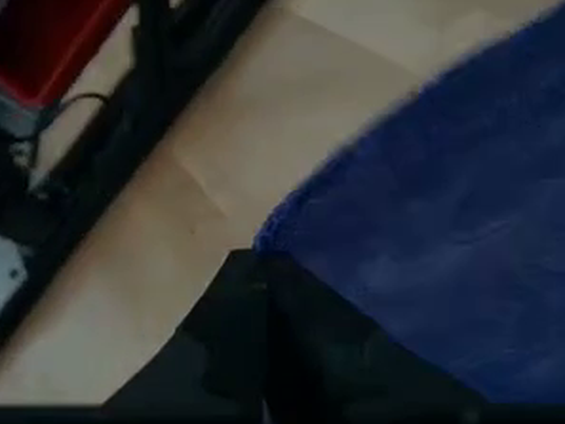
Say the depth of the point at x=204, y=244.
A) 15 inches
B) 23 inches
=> A
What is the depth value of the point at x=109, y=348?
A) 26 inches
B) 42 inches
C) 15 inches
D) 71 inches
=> C
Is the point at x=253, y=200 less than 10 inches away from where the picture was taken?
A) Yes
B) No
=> B
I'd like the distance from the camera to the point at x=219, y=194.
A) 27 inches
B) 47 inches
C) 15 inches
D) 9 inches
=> C
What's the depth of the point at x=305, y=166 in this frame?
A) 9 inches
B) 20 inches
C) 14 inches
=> C
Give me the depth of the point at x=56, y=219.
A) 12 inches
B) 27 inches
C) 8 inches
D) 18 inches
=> D
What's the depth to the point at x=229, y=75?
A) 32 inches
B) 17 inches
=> B
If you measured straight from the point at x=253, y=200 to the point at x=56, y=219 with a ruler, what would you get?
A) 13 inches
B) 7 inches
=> B
